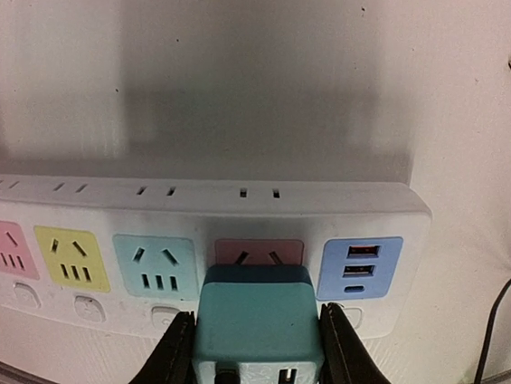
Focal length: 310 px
- Plotting raw top-origin pixel (x, y) centers on a standard y-up chart, which point sits nearer the chart's top, the strip or the teal plug?
A: the teal plug
B: the strip
- A
- If the arm must grab whichever item is horizontally nearer the left edge of the image, which does it take, the teal socket or the teal plug?
A: the teal plug
B: the teal socket
- B
- If a robot asked for the rightmost of the teal plug and the teal socket picked the teal plug, did it make a mistake?
A: no
B: yes
- A
